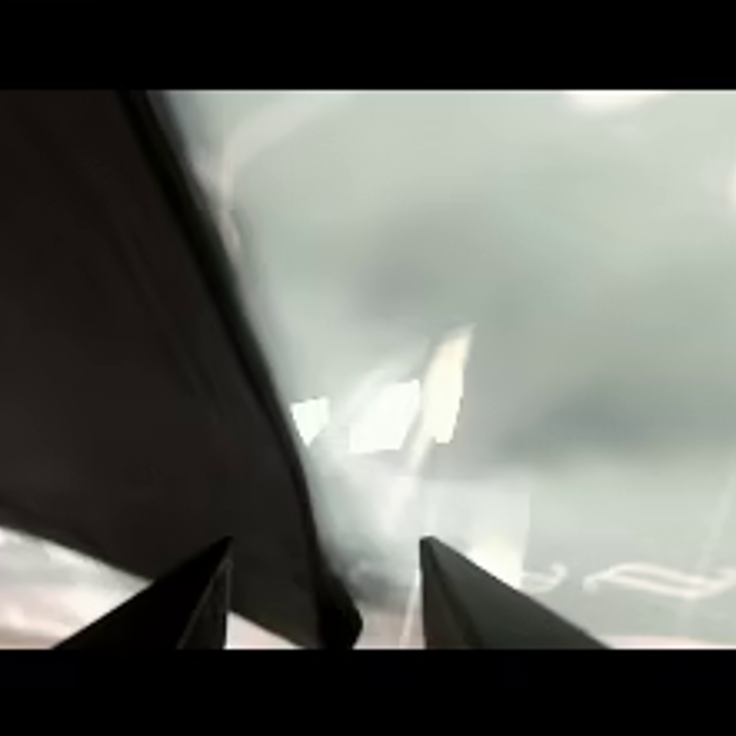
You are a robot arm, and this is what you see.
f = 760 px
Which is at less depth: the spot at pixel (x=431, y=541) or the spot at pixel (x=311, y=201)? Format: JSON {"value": "spot at pixel (x=311, y=201)"}
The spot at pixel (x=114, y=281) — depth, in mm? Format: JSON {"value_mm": 196}
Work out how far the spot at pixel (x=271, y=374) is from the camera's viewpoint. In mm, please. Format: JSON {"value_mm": 196}
